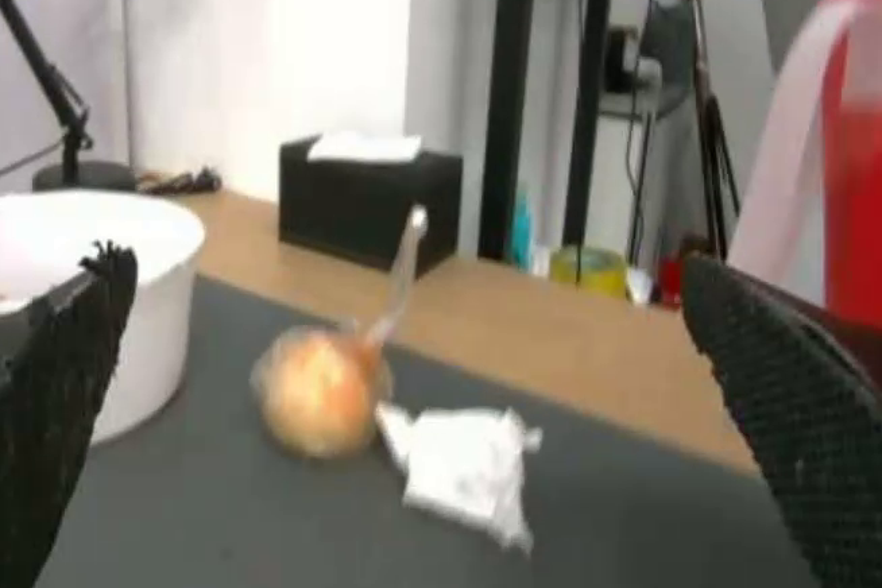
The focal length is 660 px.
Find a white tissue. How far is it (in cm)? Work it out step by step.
Position in the image: (358, 147)
Edge pixels: (312, 145), (420, 148)
Apparent span = √((420 − 312)² + (148 − 145)²) = 108 px
Real span ≈ 13.2 cm
Depth = focal length × real span ÷ apparent span = 660 × 13.2 ÷ 108 = 80.7 cm
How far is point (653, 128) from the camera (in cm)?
179.7
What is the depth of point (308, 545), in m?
0.392
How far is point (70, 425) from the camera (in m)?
0.098
